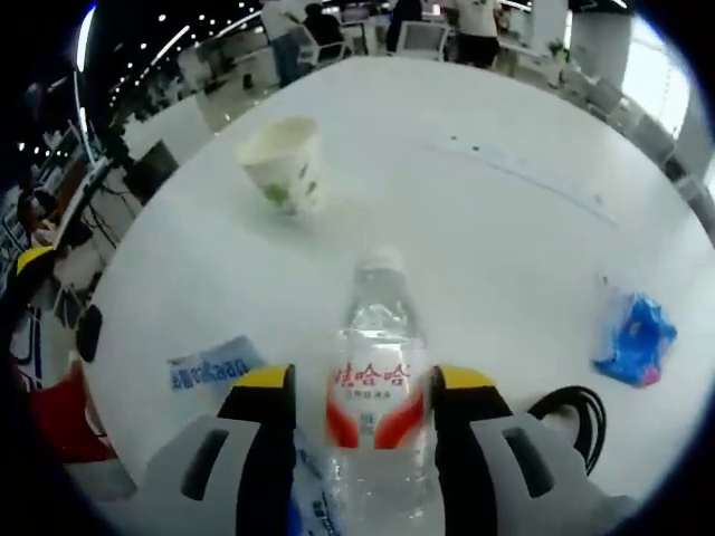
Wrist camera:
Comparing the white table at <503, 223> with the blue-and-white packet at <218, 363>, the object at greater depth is the white table.
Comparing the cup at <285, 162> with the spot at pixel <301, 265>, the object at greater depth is the spot at pixel <301, 265>.
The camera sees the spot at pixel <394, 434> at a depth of 7 cm.
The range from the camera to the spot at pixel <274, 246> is 20 cm.
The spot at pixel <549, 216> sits 19 cm from the camera.
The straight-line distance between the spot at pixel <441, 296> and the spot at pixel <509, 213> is 12 cm.
